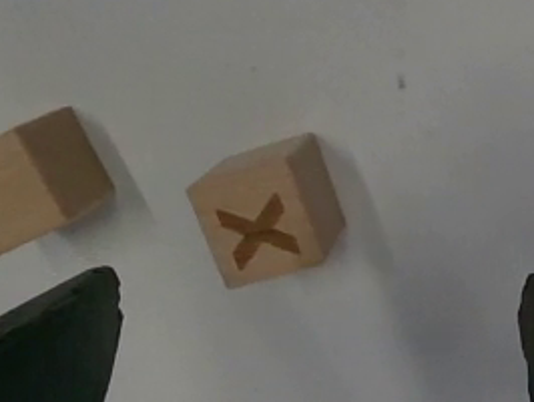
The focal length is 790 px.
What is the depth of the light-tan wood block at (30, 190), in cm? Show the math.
True span ≈ 2.8 cm
Opposite edges: (4, 136), (50, 229)
Span in the image = √((50 - 4)² + (229 - 136)²) = 104 px
Depth = focal length × true span / span in the image = 790 × 2.8 / 104 = 21.3 cm
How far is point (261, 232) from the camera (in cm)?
20.6
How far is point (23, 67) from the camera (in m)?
0.24
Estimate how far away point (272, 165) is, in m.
0.20
